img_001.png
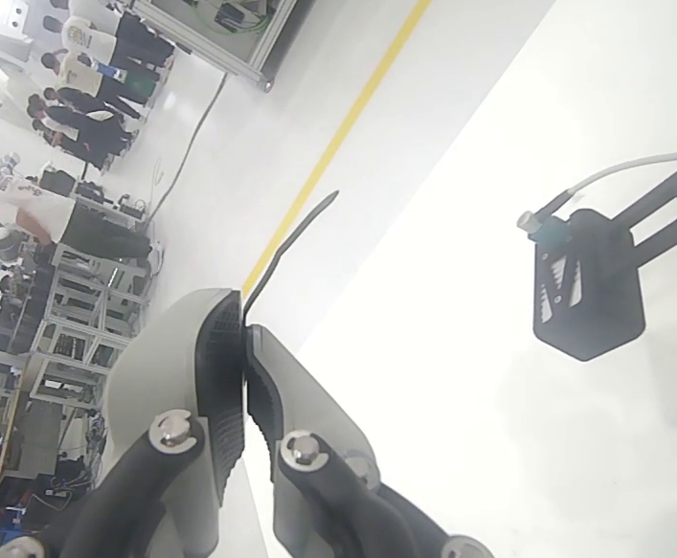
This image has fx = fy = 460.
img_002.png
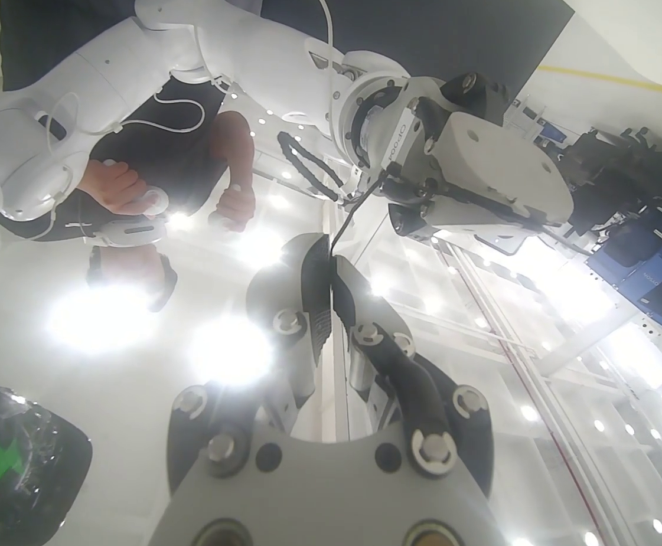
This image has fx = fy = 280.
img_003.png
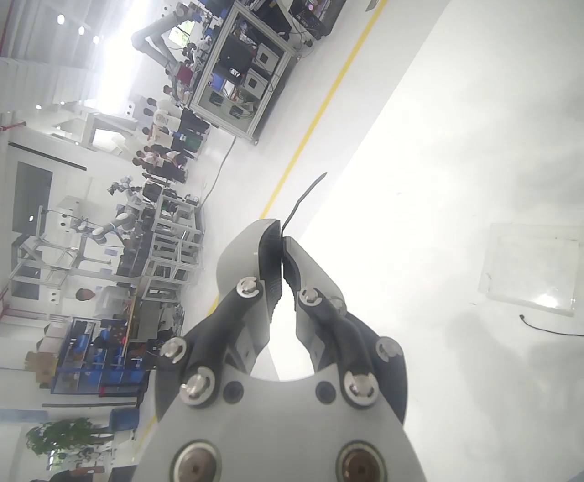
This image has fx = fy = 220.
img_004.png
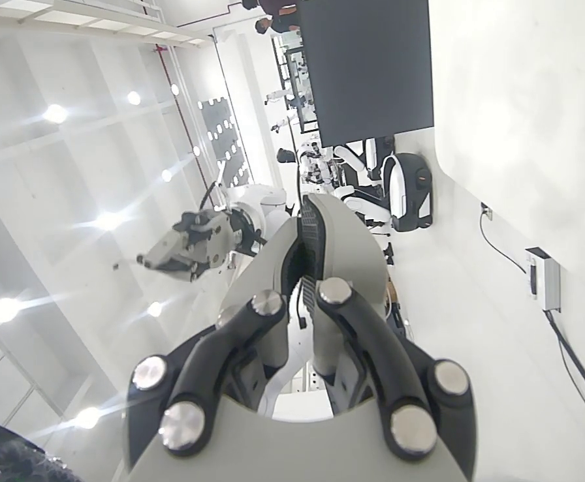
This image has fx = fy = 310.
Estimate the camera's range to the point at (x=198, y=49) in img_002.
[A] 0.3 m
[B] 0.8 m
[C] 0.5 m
[A] 0.3 m
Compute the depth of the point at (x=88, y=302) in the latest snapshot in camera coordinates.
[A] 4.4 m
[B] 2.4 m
[A] 4.4 m
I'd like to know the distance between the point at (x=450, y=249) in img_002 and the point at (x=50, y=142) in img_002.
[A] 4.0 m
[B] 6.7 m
[B] 6.7 m
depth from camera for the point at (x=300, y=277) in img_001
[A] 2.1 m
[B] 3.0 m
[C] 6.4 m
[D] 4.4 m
[A] 2.1 m
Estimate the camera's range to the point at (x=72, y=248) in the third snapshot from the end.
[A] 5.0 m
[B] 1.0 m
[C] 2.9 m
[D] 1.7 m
[C] 2.9 m
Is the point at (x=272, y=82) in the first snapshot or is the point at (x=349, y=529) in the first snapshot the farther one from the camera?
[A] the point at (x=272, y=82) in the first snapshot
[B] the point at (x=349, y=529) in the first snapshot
[A] the point at (x=272, y=82) in the first snapshot
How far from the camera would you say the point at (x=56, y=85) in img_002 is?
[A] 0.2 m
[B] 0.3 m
[B] 0.3 m
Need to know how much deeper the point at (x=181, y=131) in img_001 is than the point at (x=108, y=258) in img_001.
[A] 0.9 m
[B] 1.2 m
[A] 0.9 m
